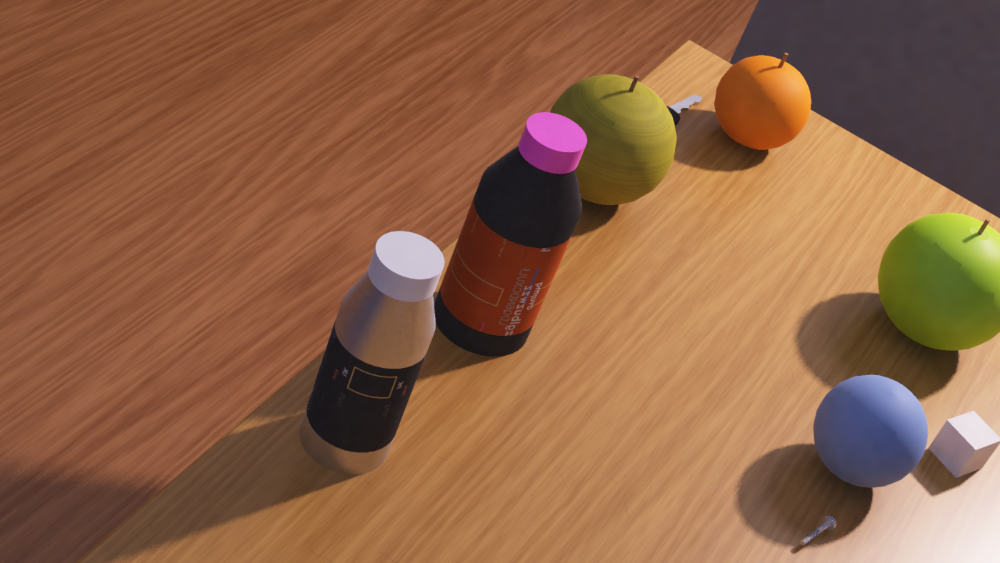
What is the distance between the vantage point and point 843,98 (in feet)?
4.510

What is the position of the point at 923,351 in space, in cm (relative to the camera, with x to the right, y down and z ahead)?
(24.3, 4.0, 97.6)

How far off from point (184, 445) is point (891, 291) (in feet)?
3.213

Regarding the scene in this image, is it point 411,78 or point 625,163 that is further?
point 411,78

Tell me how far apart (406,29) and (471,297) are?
66.15 inches

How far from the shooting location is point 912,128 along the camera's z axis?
1357mm

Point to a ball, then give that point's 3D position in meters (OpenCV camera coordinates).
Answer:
[870, 431], at (0.181, 0.073, 0.834)

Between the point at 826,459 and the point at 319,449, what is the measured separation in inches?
10.25

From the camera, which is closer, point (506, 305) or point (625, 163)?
point (506, 305)

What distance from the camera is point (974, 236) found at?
0.944 m

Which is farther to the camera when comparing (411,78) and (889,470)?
(411,78)

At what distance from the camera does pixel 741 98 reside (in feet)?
3.442

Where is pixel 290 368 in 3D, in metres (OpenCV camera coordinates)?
(-0.232, 0.096, 1.883)

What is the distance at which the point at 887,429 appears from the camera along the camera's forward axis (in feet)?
2.733

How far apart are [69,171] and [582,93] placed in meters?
1.200

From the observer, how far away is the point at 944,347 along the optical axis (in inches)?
37.70

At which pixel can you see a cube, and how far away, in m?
[964, 444], 0.891 m

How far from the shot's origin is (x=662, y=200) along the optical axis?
1.010 metres

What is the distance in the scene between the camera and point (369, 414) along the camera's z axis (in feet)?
2.448
